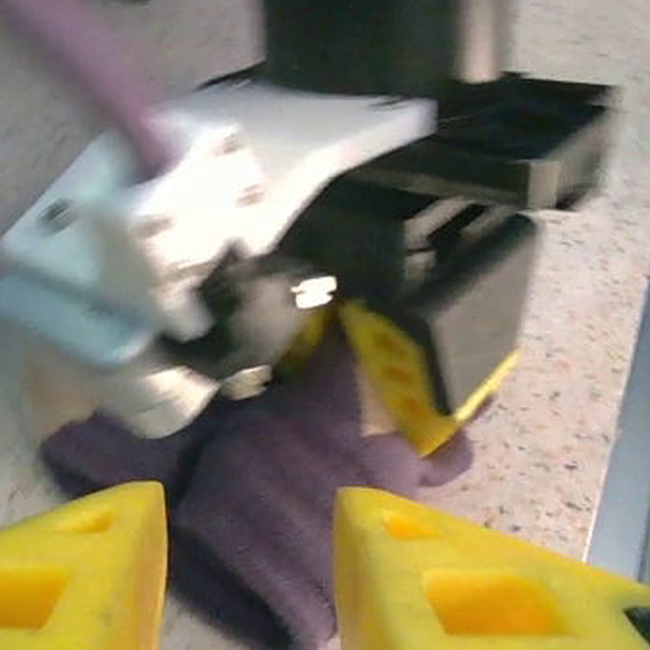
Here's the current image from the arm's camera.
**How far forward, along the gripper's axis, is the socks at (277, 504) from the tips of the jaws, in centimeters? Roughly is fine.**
Still 6 centimeters.

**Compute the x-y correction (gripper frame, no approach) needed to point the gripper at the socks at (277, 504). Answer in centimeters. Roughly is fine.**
Move 1 centimeter right and 6 centimeters down.

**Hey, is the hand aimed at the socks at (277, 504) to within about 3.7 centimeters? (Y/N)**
N

